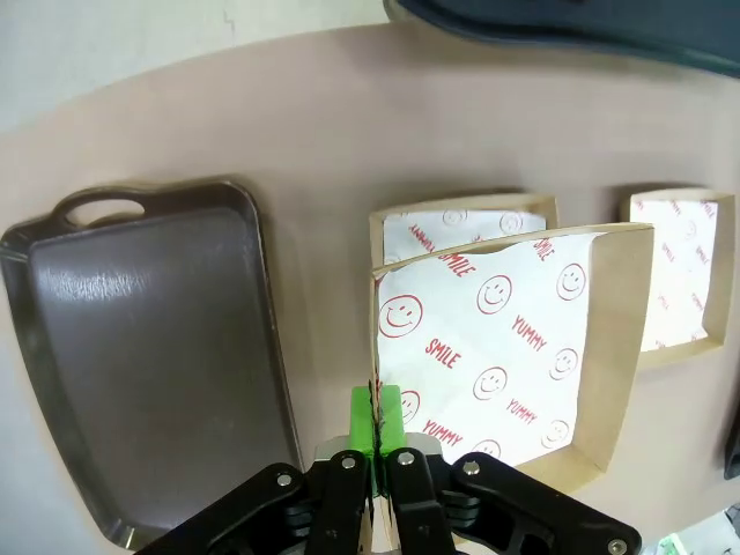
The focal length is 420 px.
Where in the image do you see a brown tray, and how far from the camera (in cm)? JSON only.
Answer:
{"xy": [149, 359], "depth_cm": 32.9}

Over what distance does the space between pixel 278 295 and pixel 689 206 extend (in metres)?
0.36

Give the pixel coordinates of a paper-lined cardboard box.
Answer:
[519,341]

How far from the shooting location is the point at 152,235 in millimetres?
305

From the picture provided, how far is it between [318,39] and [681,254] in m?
0.35

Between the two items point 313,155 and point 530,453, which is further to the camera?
point 313,155

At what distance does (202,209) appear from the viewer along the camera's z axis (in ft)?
0.98

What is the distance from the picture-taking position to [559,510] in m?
0.08

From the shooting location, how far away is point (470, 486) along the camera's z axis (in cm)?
9.2

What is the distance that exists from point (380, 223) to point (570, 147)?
16.0 cm

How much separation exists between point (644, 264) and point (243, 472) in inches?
14.21

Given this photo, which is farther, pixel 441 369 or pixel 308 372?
pixel 308 372

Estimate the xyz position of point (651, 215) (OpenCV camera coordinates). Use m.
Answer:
(0.236, -0.056, 0.292)

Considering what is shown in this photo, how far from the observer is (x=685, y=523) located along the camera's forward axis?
1.262 ft

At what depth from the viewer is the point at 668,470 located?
358mm

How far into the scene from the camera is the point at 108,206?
0.30 metres

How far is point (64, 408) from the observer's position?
1.138 feet

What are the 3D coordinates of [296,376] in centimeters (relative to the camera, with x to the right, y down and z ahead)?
(-5.9, 7.6, 33.4)

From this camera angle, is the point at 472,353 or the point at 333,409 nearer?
the point at 472,353
